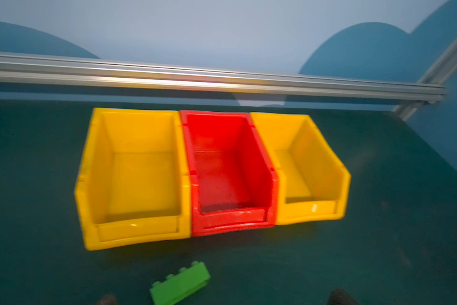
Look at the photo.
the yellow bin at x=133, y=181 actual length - 0.18 meters
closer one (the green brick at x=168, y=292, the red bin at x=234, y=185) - the green brick
